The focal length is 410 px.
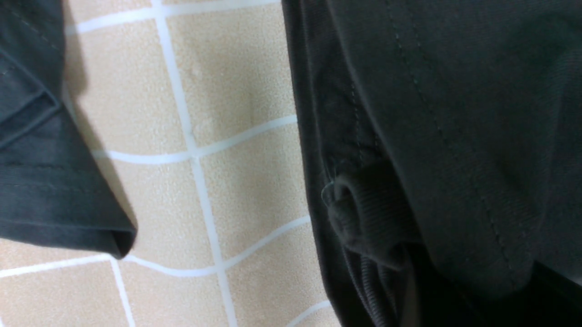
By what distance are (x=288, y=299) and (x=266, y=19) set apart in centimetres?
10.5

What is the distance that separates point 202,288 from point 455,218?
0.329 feet

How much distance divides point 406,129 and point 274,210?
0.202ft

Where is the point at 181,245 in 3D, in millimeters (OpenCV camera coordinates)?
(-40, 28, 148)

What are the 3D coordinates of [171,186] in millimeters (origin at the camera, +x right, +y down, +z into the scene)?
(-42, 6, 141)

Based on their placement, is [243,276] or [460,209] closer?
[460,209]

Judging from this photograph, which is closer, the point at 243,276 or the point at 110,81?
the point at 110,81

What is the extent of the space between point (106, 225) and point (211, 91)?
0.054 meters

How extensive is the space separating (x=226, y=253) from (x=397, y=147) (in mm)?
80

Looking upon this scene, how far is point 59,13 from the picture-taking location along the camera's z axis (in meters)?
0.117

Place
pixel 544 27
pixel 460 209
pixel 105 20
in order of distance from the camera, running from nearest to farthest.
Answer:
1. pixel 460 209
2. pixel 105 20
3. pixel 544 27

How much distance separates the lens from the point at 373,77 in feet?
0.373

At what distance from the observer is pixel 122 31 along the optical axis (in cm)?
12.3

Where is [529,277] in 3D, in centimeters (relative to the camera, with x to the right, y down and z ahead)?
(5.2, 2.4, 9.1)

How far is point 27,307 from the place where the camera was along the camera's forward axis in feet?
0.496

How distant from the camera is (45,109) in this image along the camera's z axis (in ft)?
0.403

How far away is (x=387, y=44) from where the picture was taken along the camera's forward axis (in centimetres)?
11.6

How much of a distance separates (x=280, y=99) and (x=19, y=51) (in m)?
0.075

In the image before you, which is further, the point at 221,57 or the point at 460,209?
the point at 221,57

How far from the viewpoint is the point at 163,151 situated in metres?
0.136

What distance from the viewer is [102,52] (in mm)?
125

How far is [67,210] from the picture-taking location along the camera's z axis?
0.409 feet

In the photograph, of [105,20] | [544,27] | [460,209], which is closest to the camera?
[460,209]
